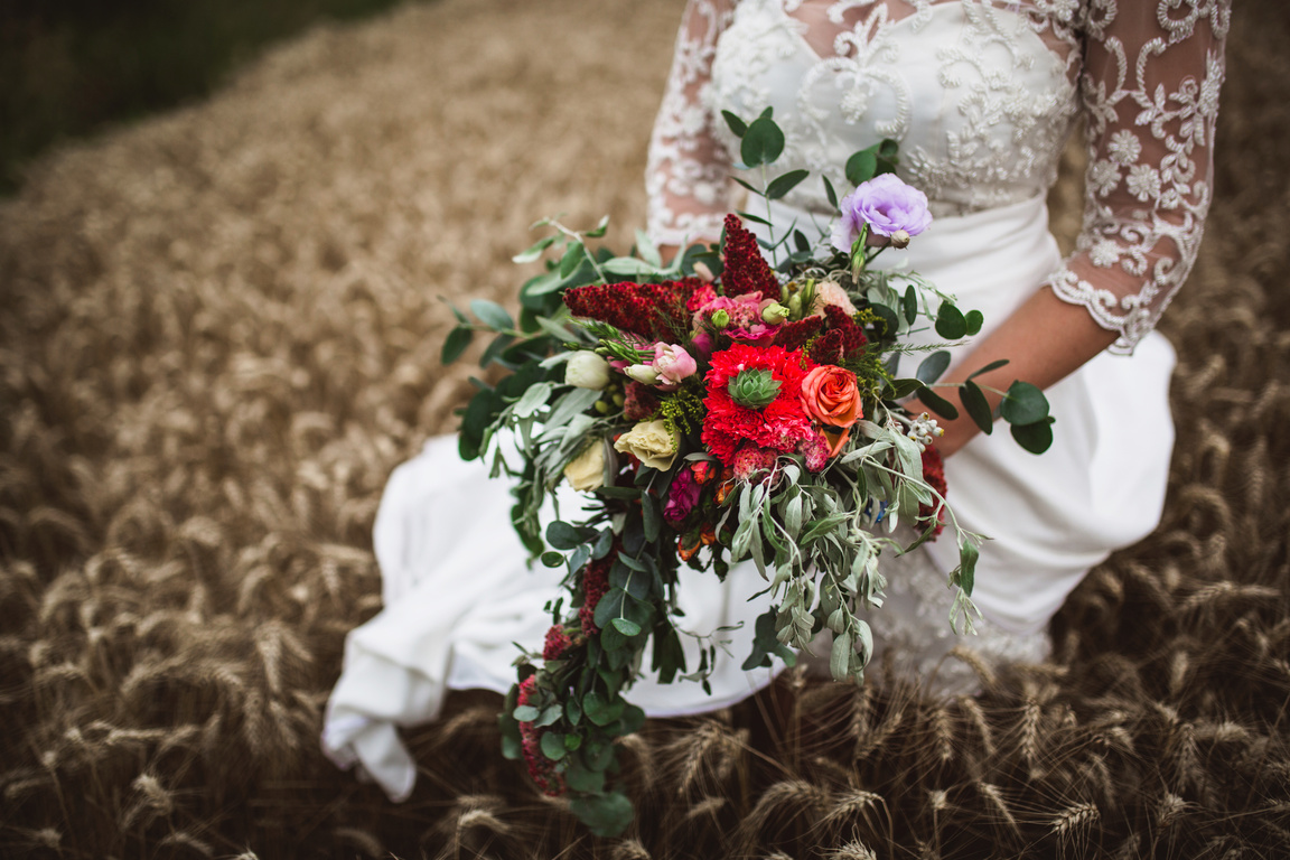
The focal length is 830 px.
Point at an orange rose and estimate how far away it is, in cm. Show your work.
Position in the image: (832, 402)
Opposite edges: (823, 365), (841, 449)
Apparent span = sqrt((841 - 823)**2 + (449 - 365)**2) = 86 px
Physical span ~ 6.1 cm
Distance = focal length * physical span / apparent span = 830 * 6.1 / 86 = 58.9 cm
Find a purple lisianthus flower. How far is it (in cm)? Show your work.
Position in the image: (881, 212)
Opposite edges: (833, 224), (926, 201)
Apparent span = sqrt((926 - 833)**2 + (224 - 201)**2) = 96 px
Physical span ~ 7.3 cm
Distance = focal length * physical span / apparent span = 830 * 7.3 / 96 = 63.1 cm
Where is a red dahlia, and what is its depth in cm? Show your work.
Position in the image: (751, 420)
Opposite edges: (719, 458), (794, 351)
Apparent span = sqrt((794 - 719)**2 + (458 - 351)**2) = 131 px
Physical span ~ 9.6 cm
Distance = focal length * physical span / apparent span = 830 * 9.6 / 131 = 60.8 cm
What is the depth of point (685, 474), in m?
0.636
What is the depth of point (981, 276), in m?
0.877
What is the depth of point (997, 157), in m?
0.804
